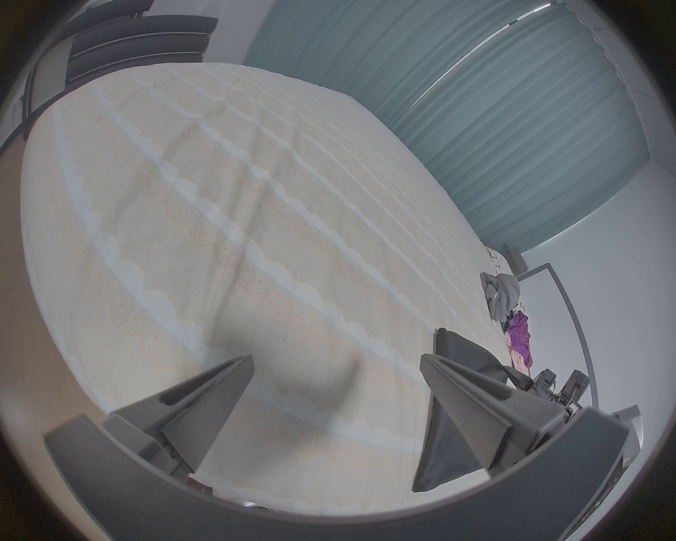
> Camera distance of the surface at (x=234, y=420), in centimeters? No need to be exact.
8
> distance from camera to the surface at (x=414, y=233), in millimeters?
337
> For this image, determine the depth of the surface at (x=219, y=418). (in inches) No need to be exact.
2
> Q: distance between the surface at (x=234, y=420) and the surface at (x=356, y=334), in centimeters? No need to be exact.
11
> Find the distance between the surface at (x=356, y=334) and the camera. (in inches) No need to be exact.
6
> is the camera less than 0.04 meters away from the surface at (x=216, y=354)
no
